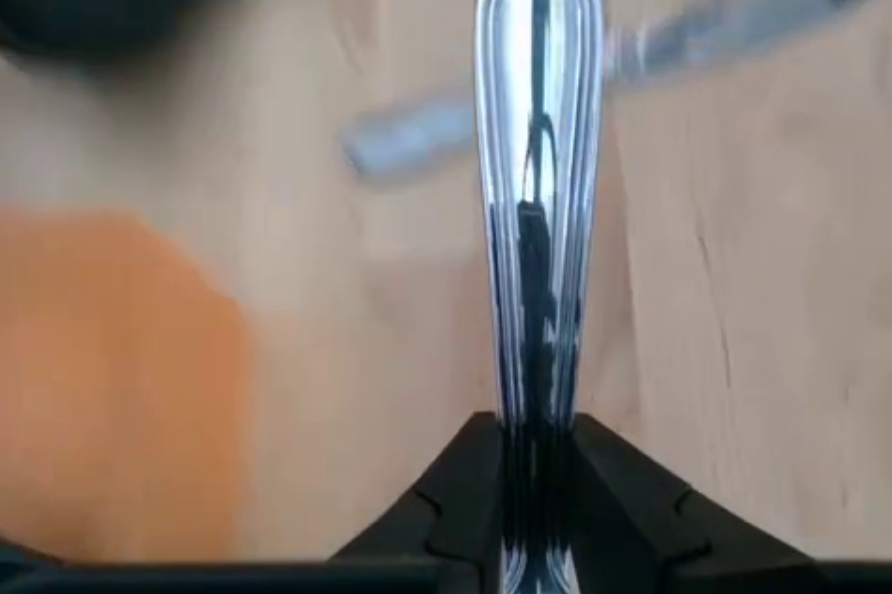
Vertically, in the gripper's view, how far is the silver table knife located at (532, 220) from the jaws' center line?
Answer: 1.6 in up
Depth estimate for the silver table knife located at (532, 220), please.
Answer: about 3.6 in
